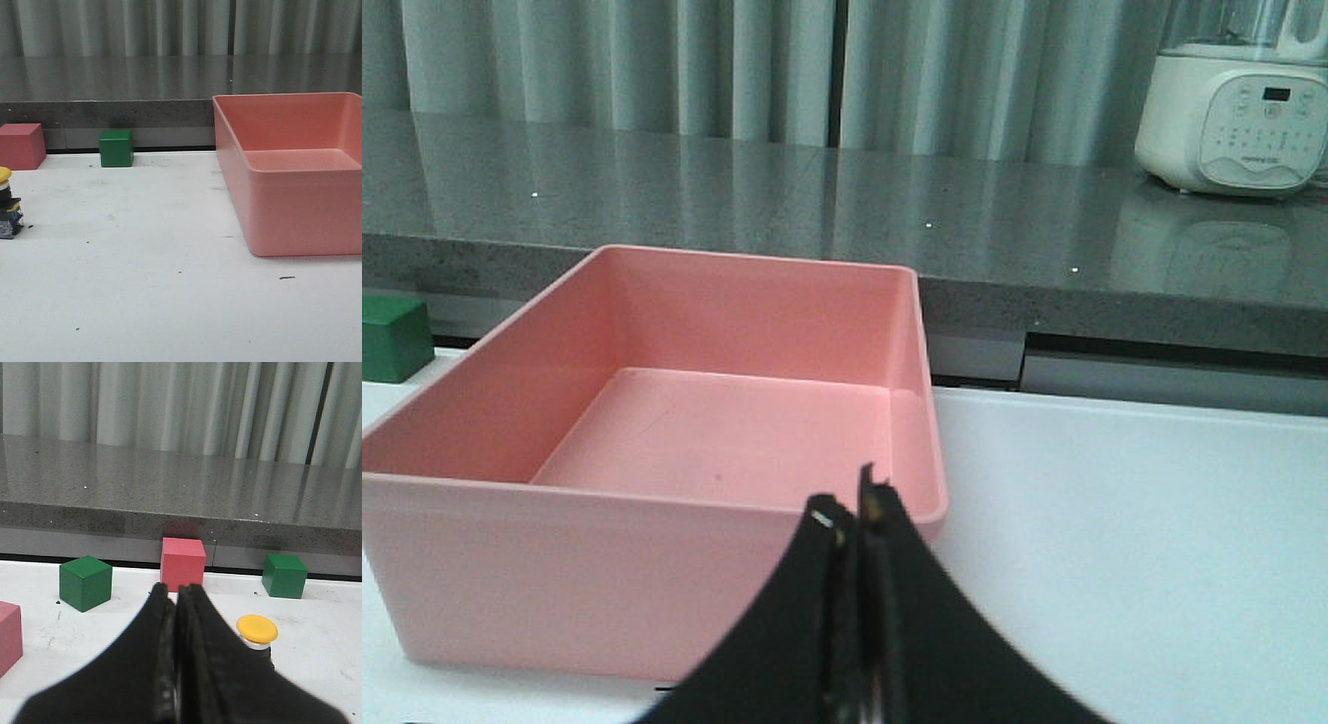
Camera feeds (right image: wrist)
Does the camera see the white appliance at 1242,98 from a shorter distance than the pink bin at 663,543? (Y/N)
N
Tell me which of the point at 1244,702 and the point at 900,361 is more distant from the lens.
the point at 900,361
How far from the camera would you say the point at 1075,29 is? In metres, please.
1.119 m
Tell me the distance from the camera to the point at 980,515. In metres, please.
0.463 m
Can you tell how far the point at 1222,66 is from the camera? In metres, please.
0.899 m
So which is further, the point at 1166,447 or the point at 572,520?
the point at 1166,447
How much distance lies between the point at 1166,447 and the white appliance at 1242,98, point to point? In metres, please.
0.549 m
